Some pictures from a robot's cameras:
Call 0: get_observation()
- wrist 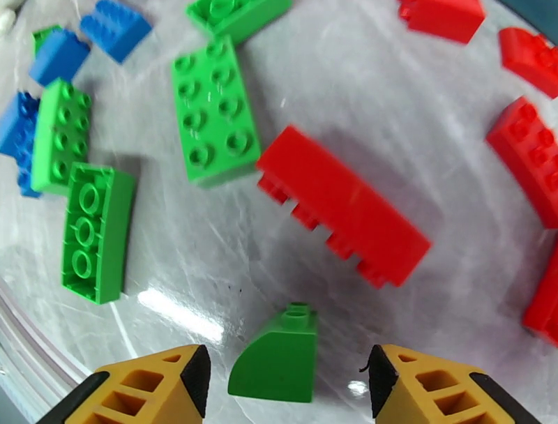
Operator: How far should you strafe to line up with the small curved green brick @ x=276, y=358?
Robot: Left: 0.5 cm.
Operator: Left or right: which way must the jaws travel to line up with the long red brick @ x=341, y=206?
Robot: Right.
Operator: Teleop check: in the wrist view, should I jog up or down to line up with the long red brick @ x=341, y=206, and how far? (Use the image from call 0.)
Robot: Up: 4.4 cm.
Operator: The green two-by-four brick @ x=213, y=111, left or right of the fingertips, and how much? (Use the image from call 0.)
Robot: Left: 3.2 cm.
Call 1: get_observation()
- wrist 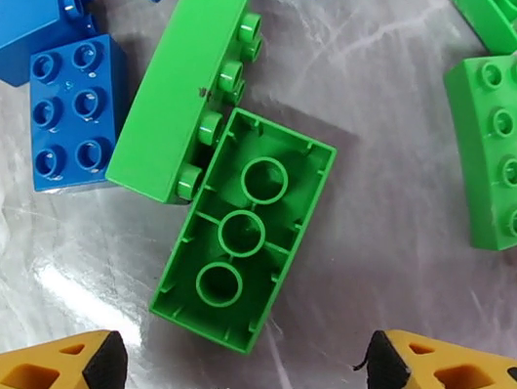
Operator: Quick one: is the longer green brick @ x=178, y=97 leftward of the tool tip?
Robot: Yes.
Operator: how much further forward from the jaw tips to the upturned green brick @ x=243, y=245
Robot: ~2.8 cm.
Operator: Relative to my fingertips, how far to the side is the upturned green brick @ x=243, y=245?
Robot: Left: 0.2 cm.
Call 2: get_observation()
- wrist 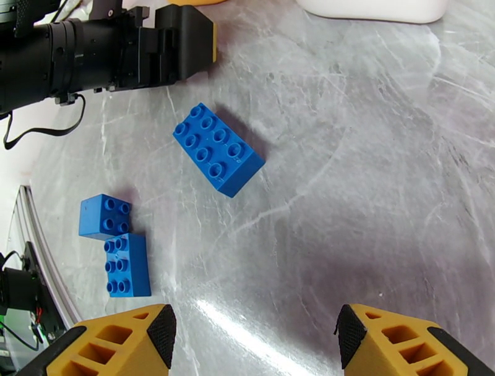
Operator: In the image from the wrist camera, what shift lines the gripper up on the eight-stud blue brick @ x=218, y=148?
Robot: Left: 2.4 cm, up: 3.4 cm.
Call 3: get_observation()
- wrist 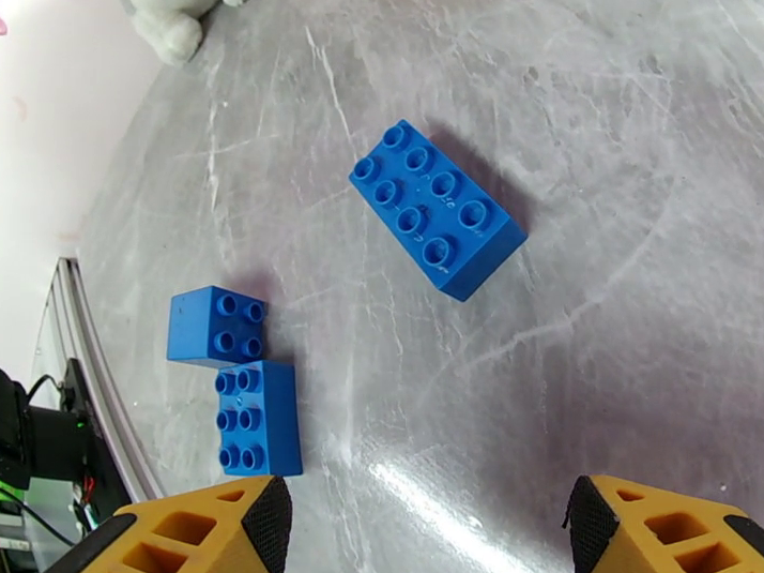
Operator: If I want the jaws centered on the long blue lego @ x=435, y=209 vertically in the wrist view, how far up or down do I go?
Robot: Up: 3.6 cm.
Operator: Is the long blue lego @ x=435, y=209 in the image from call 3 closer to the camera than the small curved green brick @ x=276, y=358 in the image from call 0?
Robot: No.
